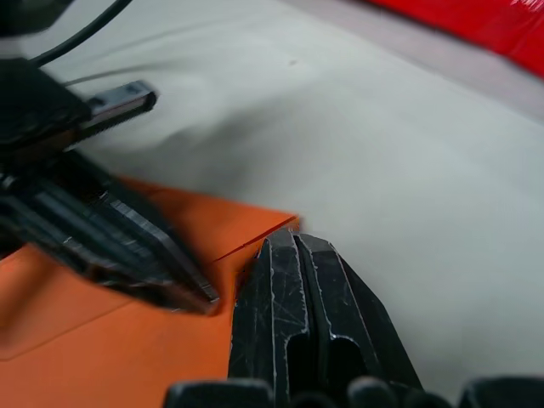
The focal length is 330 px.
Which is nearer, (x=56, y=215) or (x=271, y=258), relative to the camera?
(x=271, y=258)

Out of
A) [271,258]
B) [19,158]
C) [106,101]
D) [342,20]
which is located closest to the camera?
[271,258]

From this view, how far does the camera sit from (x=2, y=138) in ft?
0.299

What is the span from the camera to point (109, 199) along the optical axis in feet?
0.349

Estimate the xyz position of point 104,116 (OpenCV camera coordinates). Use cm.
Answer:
(-6.4, -3.3, 12.6)

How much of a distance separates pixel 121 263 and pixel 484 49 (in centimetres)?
23.4

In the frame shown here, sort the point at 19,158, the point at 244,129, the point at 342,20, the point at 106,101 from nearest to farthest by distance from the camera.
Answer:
the point at 19,158 → the point at 106,101 → the point at 244,129 → the point at 342,20

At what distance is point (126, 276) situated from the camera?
96 mm

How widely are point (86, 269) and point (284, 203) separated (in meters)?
0.075

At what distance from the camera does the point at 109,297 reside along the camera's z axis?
11.4cm

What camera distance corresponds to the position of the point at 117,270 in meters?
0.095

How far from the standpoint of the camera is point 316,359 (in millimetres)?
60

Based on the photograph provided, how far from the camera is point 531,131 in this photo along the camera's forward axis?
16.4 cm

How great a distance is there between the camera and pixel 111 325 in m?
0.107

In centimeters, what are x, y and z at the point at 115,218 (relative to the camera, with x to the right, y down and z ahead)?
(-4.9, 0.5, 10.3)

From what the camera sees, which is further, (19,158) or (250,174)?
(250,174)

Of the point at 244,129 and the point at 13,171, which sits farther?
the point at 244,129

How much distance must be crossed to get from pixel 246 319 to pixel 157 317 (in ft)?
0.192

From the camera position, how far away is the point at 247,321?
6.3 centimetres

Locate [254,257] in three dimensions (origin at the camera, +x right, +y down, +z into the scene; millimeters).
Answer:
(-6, 19, 111)

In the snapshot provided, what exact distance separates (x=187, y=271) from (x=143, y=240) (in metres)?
0.016

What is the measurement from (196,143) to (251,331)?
12.5 cm
